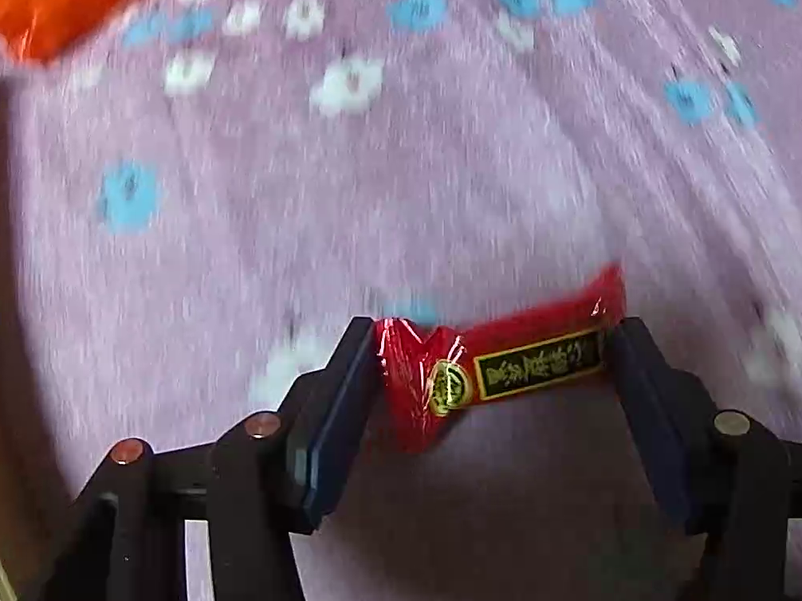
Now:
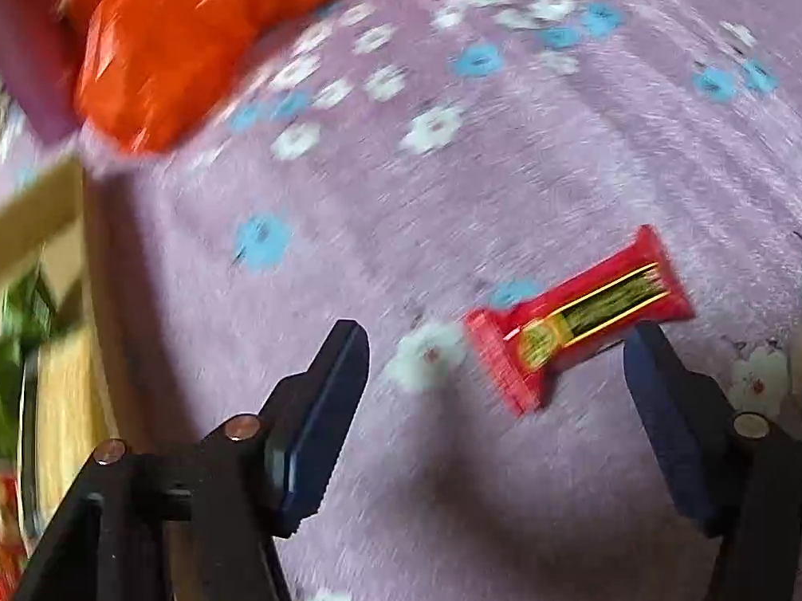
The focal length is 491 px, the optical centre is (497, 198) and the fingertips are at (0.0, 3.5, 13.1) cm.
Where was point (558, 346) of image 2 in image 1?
[473, 397]
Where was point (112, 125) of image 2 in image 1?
out of view
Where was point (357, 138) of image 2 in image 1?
[257, 81]
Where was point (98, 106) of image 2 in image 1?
out of view
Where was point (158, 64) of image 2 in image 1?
out of view
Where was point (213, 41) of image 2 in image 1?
out of view
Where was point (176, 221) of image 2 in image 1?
[44, 155]
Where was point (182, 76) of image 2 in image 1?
out of view
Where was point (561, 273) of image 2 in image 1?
[475, 306]
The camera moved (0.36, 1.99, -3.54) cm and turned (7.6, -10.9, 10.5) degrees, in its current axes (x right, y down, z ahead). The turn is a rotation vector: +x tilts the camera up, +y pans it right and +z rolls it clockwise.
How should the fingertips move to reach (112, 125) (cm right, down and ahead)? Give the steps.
Same point in image 1: out of view, so can't triangulate
Estimated depth ≈ 19.9 cm
Right of the camera ≈ -20.5 cm
Down from the camera ≈ -3.9 cm
From the fingertips = (right, down, depth) - fingertips = (-20.5, -3.9, 19.9) - (0.0, 3.5, 13.1) = (-20.5, -7.4, 6.8) cm
Would closing now pinch that exact spot? no
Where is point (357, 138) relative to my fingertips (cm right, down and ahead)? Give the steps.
Same point in image 1: (257, 81)
Lens distortion: too large to triangulate
Estimated depth ≈ 20.5 cm
Right of the camera ≈ -6.1 cm
Down from the camera ≈ -2.6 cm
From the fingertips = (right, down, depth) - fingertips = (-6.1, -2.6, 20.5) - (0.0, 3.5, 13.1) = (-6.1, -6.1, 7.4) cm
Would closing now pinch that exact spot? no
